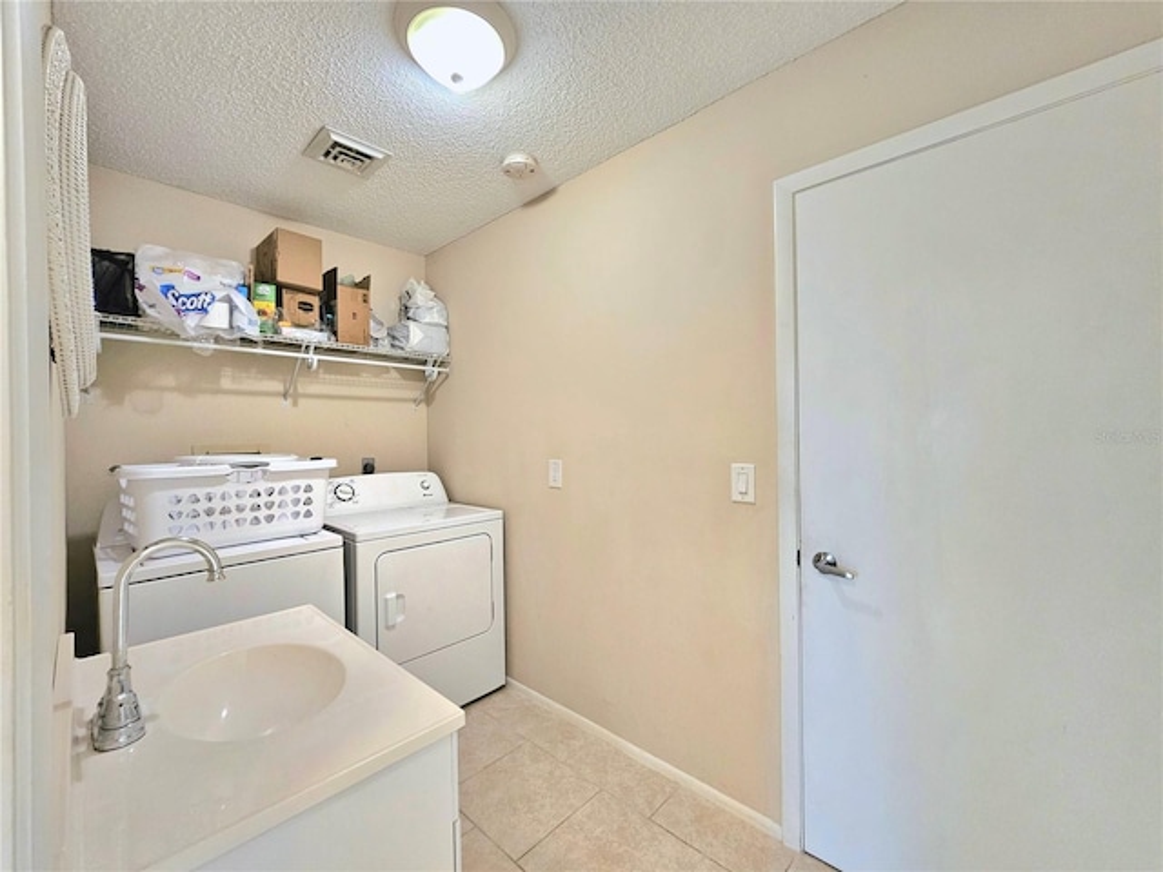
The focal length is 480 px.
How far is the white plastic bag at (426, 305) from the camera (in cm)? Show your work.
Edges: (399, 309), (447, 309)
Real size: about 26.6 cm
Size in pixels = 447 - 399 = 48 px
Distance from the camera = focal length * real size / size in pixels = 480 * 26.6 / 48 = 266.0 cm
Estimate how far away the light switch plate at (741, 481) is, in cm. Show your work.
Edges: (743, 462), (743, 503)
Real size: about 13.4 cm
Size in pixels = 503 - 462 = 41 px
Distance from the camera = focal length * real size / size in pixels = 480 * 13.4 / 41 = 156.9 cm
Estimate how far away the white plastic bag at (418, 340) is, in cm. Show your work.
Edges: (387, 333), (449, 342)
Real size: about 33.8 cm
Size in pixels = sqrt((449 - 387)^2 + (342 - 333)^2) = 63 px
Distance from the camera = focal length * real size / size in pixels = 480 * 33.8 / 63 = 257.5 cm
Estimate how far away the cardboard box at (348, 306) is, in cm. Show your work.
Edges: (338, 267), (338, 342)
Real size: about 37.1 cm
Size in pixels = 342 - 267 = 75 px
Distance from the camera = focal length * real size / size in pixels = 480 * 37.1 / 75 = 237.4 cm
